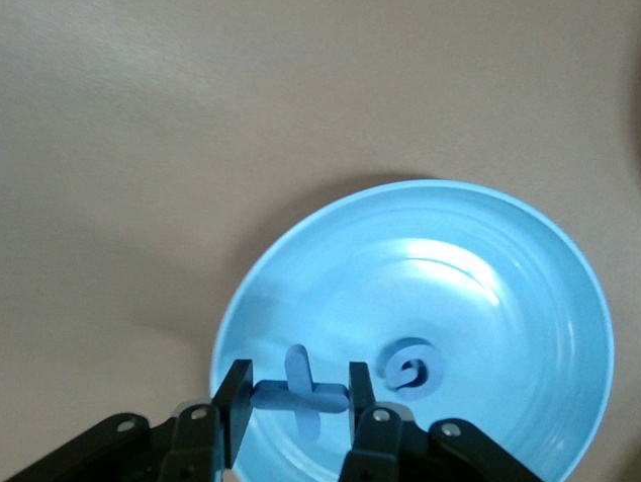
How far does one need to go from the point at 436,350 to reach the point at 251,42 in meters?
0.178

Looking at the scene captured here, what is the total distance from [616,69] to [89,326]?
0.299 metres

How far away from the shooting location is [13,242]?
191 mm

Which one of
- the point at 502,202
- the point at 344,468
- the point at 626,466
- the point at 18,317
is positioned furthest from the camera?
the point at 626,466

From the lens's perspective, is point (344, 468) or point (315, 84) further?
point (315, 84)

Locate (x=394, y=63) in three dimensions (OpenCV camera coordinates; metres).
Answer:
(0.036, -0.086, 0.189)

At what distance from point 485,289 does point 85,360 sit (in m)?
0.213

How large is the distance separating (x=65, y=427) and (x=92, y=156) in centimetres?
14.5

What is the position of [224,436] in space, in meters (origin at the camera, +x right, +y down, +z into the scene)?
(-0.030, 0.061, 0.122)

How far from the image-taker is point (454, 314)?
8.08 inches

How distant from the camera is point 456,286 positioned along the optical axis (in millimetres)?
202

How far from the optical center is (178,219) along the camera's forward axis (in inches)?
7.66

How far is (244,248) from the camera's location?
0.199 m

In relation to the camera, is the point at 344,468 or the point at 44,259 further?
the point at 44,259

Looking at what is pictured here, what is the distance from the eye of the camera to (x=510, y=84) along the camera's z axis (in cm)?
19.4

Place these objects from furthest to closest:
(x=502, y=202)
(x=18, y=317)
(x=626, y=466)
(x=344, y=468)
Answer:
(x=626, y=466) → (x=18, y=317) → (x=502, y=202) → (x=344, y=468)

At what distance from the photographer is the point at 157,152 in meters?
0.188

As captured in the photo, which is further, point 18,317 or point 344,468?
point 18,317

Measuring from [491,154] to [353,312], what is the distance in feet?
0.353

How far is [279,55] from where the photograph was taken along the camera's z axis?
18.4cm

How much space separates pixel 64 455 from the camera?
9.6 centimetres

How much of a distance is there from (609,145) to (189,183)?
0.711 feet

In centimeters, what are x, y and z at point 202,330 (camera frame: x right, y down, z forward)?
(-6.2, 4.7, 20.5)
